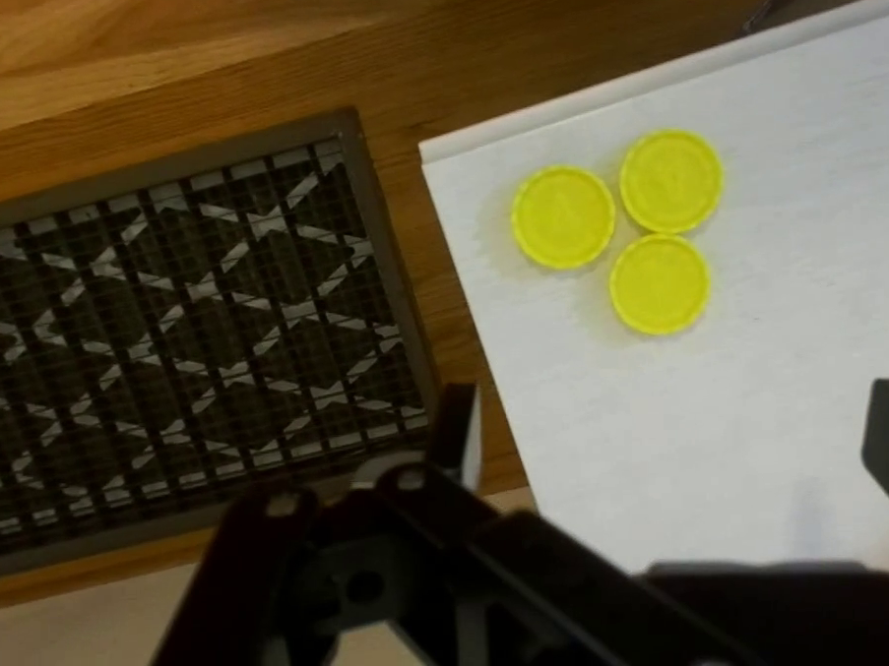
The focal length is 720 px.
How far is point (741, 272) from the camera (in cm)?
23.2
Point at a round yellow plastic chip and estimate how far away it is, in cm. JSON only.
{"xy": [658, 283], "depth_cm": 22.9}
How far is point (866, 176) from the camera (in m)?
0.226
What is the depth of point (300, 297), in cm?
91.0
